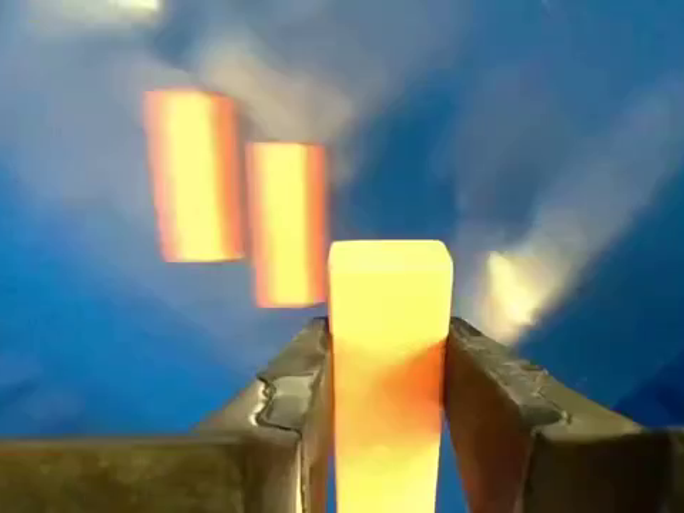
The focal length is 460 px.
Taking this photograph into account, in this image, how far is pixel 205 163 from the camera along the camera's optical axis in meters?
0.220

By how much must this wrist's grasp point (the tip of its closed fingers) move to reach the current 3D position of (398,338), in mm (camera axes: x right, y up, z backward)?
(0, 3, 16)

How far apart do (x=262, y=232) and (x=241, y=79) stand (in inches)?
2.82

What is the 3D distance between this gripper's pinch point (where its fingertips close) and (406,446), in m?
0.024

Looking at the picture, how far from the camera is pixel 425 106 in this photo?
0.202 metres

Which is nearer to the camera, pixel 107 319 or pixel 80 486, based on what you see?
pixel 80 486

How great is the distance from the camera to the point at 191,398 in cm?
24.0

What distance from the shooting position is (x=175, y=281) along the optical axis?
0.233m

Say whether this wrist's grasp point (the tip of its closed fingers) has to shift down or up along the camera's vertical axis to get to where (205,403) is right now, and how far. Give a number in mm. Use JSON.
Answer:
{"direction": "down", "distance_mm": 58}

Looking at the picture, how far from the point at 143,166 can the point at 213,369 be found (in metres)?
0.107

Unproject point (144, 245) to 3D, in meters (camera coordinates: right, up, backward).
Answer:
(-0.098, 0.005, -0.231)

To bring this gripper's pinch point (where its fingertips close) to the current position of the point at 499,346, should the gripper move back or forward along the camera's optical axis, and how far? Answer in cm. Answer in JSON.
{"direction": "back", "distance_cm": 2.2}

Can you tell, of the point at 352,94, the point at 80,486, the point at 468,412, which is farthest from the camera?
the point at 352,94

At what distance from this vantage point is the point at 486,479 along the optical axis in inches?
2.93

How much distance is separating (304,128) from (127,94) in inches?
3.38

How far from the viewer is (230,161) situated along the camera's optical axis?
8.61 inches

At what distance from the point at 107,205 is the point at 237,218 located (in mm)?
66

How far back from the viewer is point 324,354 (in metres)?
0.084

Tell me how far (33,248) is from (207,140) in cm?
10.8

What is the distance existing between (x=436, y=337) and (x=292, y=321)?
0.145 m

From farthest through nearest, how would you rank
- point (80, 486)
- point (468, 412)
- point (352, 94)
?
1. point (352, 94)
2. point (468, 412)
3. point (80, 486)

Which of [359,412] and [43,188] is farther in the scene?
[43,188]

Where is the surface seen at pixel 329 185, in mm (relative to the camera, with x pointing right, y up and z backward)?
(-6, 33, -215)

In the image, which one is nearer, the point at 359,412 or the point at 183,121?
the point at 359,412

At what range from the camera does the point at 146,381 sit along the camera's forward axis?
0.790 ft

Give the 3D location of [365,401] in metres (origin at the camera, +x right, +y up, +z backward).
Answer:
(0.005, -0.031, -0.098)

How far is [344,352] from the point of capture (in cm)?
9.4
